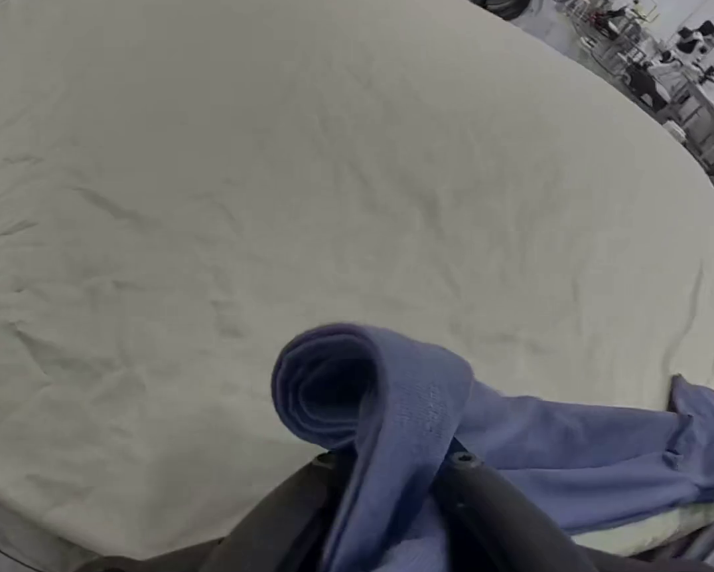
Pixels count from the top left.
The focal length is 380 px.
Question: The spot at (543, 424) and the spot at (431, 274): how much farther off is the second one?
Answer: 5.7 centimetres

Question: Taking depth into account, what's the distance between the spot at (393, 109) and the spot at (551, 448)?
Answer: 37.2 centimetres

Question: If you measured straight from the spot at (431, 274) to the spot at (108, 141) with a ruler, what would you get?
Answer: 29.2 centimetres

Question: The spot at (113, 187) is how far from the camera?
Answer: 23.9 centimetres

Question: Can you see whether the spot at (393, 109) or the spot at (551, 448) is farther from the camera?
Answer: The spot at (393, 109)

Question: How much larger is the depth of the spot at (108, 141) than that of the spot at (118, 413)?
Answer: 7.4 centimetres

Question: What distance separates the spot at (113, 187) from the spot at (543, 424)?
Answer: 36.4 centimetres

